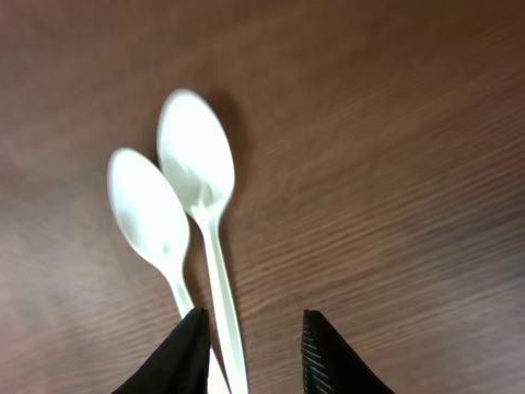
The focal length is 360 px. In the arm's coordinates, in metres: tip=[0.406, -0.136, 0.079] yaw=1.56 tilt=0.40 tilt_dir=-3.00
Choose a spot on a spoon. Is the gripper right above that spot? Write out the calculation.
Spoon: at (147, 209)
Spot straight below the gripper: (266, 256)
Gap right in the picture ≈ -0.063 m
Gap up in the picture ≈ 0.024 m
Picture right, in the arm's axes = (cos(yaw), sin(yaw)) = (cos(1.56), sin(1.56)) = (0.011, 1.000)
Picture up, in the arm's axes = (-sin(yaw), cos(yaw)) = (-1.000, 0.011)
Move = gap right × picture right + gap up × picture up = -0.063 × (0.011, 1.000) + 0.024 × (-1.000, 0.011) = (-0.025, -0.063) m
Target = tip + move = (0.406, -0.136) + (-0.025, -0.063) = (0.381, -0.199) m
Distance to move = √((-0.025)² + (-0.063)²) = 0.068 m
Lined up (within 0.02 m)? 0.068 ≥ 0.02, so no
